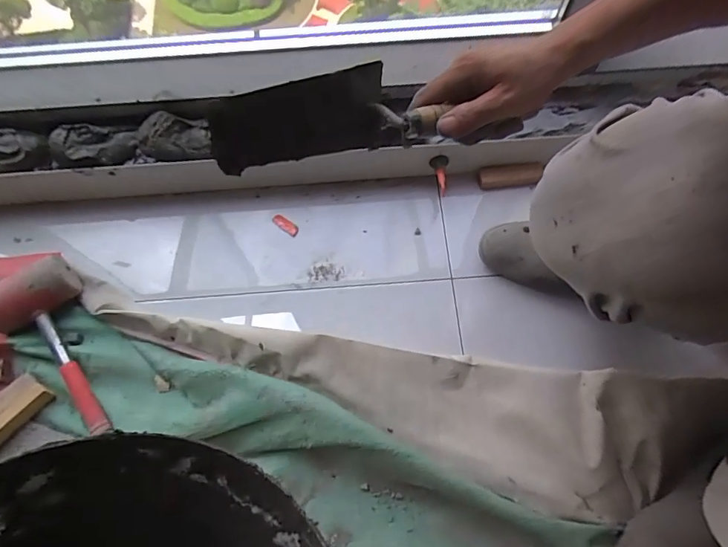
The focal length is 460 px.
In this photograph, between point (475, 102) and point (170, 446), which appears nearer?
point (170, 446)

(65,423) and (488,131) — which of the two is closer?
(488,131)

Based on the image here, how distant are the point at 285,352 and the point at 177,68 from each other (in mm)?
523

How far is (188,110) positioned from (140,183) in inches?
5.65

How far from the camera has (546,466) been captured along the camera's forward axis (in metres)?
0.60

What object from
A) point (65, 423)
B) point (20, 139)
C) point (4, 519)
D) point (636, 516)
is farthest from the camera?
point (20, 139)

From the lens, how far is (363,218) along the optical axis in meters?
0.78

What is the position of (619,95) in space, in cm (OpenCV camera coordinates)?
(44.5, -30.9, 79.5)

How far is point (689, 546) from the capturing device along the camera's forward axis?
1.719 ft

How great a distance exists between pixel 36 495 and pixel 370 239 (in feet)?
1.73

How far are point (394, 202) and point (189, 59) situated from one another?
0.42m

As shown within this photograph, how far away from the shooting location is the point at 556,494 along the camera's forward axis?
587 millimetres

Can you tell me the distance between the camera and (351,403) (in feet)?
2.04

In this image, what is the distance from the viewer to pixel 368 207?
79.1cm

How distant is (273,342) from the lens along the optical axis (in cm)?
63.0

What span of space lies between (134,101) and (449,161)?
51.8 centimetres

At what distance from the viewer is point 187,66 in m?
0.77

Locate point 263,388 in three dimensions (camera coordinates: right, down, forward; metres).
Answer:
(-0.135, 0.154, 0.612)

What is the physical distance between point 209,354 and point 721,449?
27.53 inches

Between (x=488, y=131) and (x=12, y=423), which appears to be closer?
(x=488, y=131)

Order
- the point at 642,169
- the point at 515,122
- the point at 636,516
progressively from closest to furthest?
the point at 642,169 < the point at 515,122 < the point at 636,516

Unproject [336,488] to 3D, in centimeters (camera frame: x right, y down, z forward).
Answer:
(-3.6, 28.8, 61.2)

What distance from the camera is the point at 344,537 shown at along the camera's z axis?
58.2 cm
